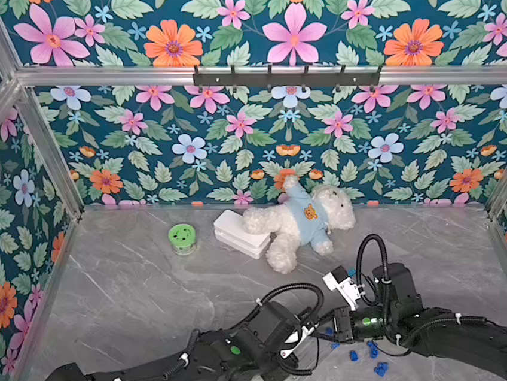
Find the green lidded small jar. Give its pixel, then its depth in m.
(182, 236), 1.098 m
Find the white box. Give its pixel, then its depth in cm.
(231, 229), 111.7 cm
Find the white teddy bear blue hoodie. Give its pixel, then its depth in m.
(302, 217), 1.093 m
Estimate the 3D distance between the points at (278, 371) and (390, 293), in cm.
23.9
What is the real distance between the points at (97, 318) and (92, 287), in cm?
9.2
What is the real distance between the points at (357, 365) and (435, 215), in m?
0.521
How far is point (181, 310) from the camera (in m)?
1.033
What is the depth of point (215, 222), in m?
1.126
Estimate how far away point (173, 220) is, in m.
1.202
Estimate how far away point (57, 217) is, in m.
1.185
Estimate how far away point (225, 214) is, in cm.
114.3
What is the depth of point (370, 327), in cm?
79.3
